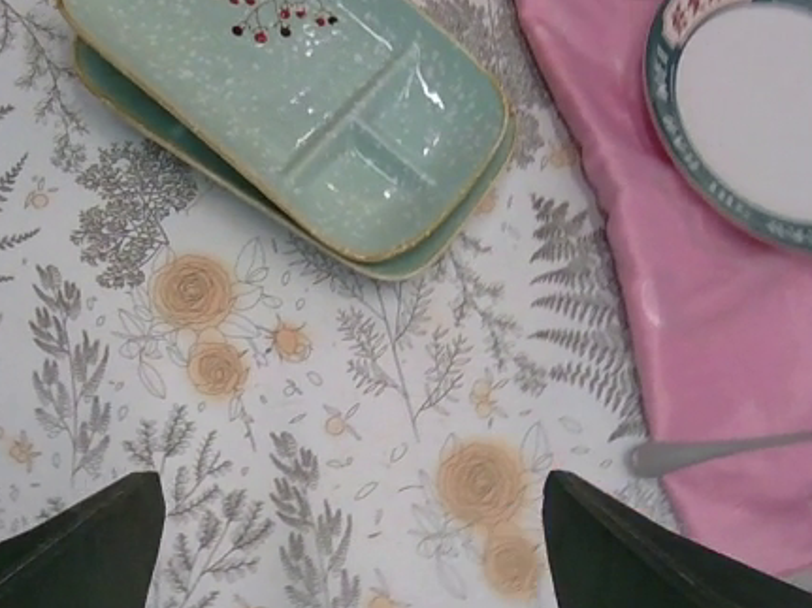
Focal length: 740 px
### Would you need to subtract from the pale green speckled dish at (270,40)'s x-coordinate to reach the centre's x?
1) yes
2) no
2)

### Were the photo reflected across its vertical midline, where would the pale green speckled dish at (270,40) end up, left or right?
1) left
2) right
2)

